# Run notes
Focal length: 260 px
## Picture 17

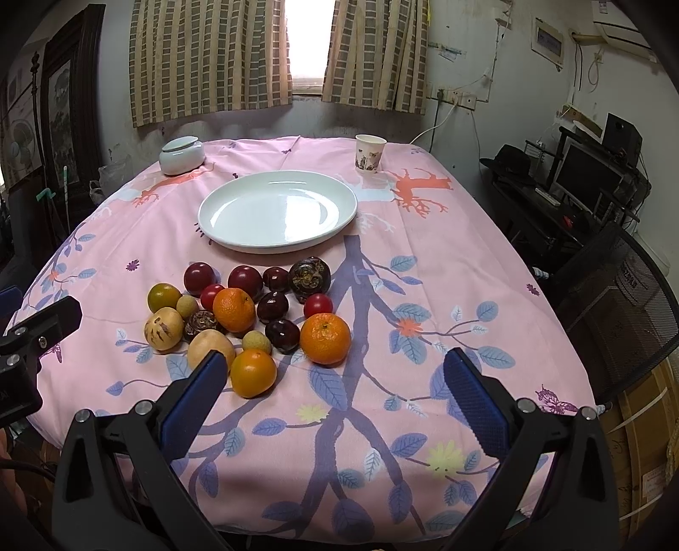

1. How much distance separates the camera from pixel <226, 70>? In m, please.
I'd say 0.816 m.
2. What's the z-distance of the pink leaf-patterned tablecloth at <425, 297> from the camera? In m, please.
About 0.297 m.
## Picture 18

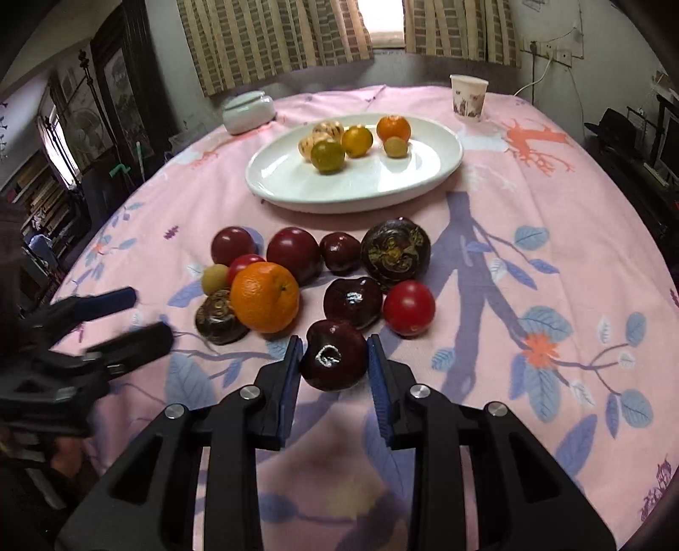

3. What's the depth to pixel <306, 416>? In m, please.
0.128 m or so.
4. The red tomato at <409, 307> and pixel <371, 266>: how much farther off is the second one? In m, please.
Around 0.026 m, I think.
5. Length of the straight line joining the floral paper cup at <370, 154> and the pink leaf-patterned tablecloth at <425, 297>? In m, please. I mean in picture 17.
Approximately 0.388 m.
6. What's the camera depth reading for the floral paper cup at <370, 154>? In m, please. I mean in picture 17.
Approximately 0.540 m.
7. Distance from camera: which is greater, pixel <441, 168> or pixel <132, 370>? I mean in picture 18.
It's pixel <441, 168>.
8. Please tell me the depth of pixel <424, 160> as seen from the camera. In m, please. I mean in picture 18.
The camera is 0.273 m from pixel <424, 160>.
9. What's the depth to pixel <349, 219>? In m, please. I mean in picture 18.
0.231 m.
